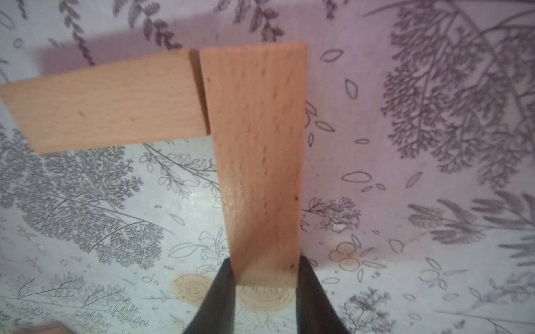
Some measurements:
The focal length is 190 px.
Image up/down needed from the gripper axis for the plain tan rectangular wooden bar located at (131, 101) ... up
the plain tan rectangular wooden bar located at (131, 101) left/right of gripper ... left
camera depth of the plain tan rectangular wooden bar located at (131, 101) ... 6.1cm
